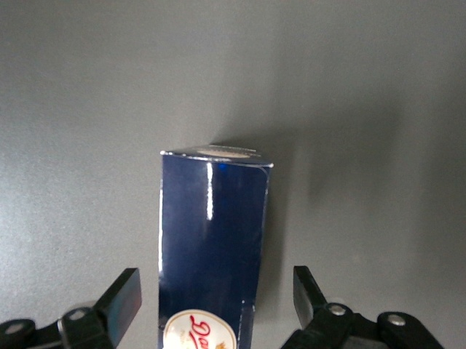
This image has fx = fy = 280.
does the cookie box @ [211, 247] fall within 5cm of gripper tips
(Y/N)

N

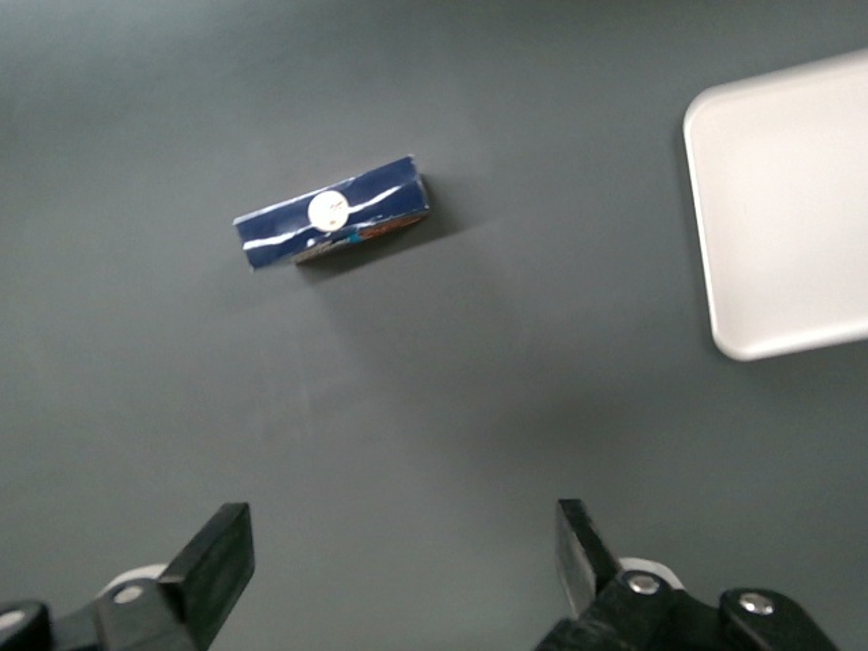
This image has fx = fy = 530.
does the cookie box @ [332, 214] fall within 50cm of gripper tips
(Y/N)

Y

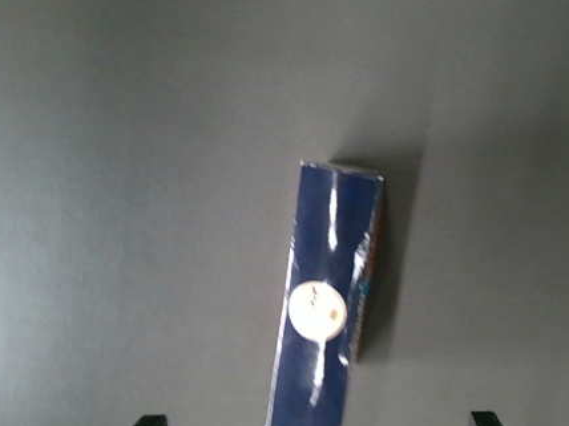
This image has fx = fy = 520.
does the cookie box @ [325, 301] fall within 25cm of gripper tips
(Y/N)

Y

